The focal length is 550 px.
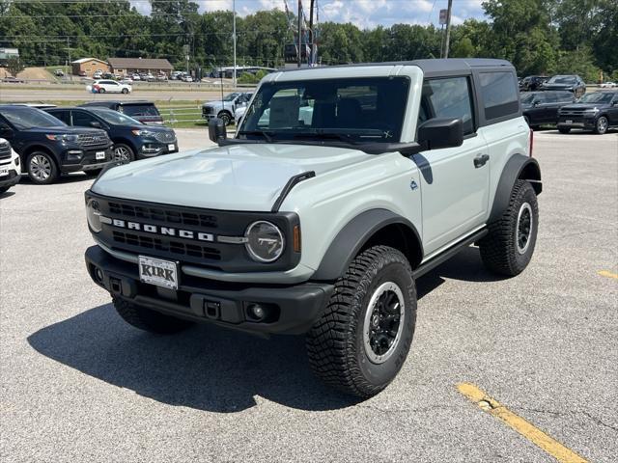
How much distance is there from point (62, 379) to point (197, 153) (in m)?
1.83

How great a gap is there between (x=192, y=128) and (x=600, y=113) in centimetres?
1738

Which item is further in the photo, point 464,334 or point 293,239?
point 464,334

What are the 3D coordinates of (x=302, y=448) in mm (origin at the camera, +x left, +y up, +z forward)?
(33, -1133, 2863)

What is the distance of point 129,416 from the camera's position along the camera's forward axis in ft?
10.5

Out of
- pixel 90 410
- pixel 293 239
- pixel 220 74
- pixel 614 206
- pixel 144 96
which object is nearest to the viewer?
pixel 293 239

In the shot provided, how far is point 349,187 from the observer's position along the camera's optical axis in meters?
3.09

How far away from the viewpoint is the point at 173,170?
3.50 meters

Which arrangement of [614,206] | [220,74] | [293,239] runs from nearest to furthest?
[293,239], [614,206], [220,74]

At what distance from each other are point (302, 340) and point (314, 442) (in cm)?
128

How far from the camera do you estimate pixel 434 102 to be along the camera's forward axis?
4.13 m

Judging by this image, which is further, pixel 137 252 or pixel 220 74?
pixel 220 74

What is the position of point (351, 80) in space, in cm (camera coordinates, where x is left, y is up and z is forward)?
(-32, 114, 412)

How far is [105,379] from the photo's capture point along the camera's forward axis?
3627mm

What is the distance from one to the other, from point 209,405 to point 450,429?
141 cm

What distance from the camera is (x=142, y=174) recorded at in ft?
11.5

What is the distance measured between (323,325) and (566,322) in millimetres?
2372

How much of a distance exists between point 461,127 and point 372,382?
174 cm

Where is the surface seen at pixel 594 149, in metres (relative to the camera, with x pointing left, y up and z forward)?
(-8.75, 2.53, 16.80)

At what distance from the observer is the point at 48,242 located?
22.8 ft

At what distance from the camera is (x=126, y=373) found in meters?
3.70

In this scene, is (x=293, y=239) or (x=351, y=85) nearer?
(x=293, y=239)

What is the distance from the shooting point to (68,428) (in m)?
3.08
